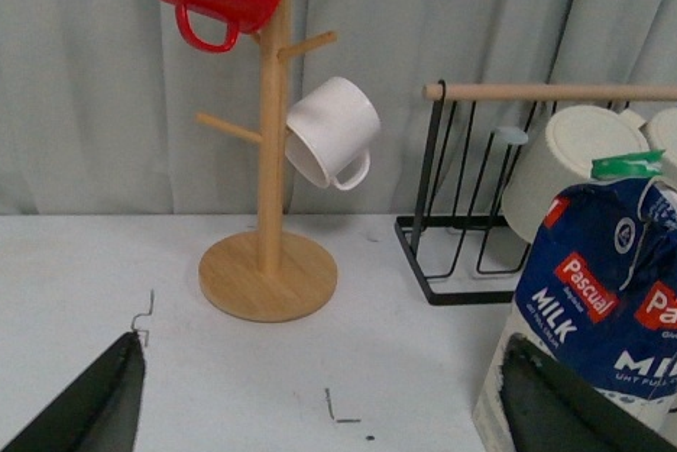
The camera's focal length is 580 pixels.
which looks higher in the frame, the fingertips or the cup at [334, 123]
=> In the frame, the cup at [334, 123] appears higher than the fingertips.
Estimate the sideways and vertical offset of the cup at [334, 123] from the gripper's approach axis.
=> Move 5.2cm right and 9.9cm down.
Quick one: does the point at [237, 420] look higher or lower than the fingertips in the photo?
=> The point at [237, 420] is lower in the photo.
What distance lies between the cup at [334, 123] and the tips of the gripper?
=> Distance is 37.9cm.
